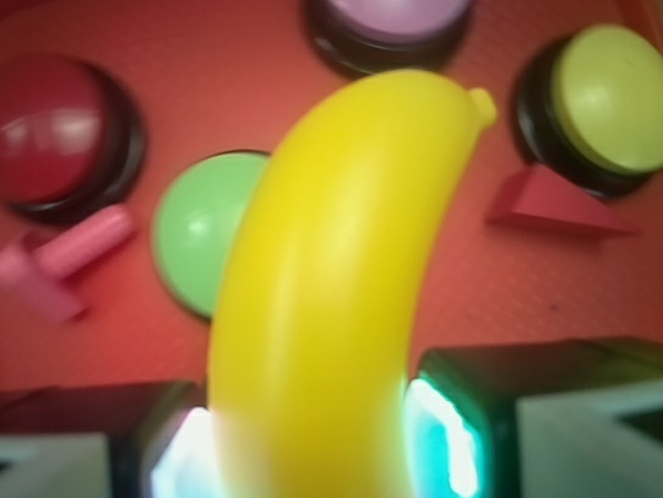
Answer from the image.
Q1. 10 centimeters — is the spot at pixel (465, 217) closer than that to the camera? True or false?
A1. false

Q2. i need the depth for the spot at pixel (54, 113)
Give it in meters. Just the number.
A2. 0.167

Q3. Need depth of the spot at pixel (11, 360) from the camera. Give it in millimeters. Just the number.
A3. 188

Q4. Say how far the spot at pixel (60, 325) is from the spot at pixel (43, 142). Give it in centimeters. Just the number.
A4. 8.9

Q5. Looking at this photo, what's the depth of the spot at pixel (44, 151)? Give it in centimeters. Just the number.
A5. 16.7

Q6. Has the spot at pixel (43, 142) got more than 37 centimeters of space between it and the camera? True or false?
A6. false

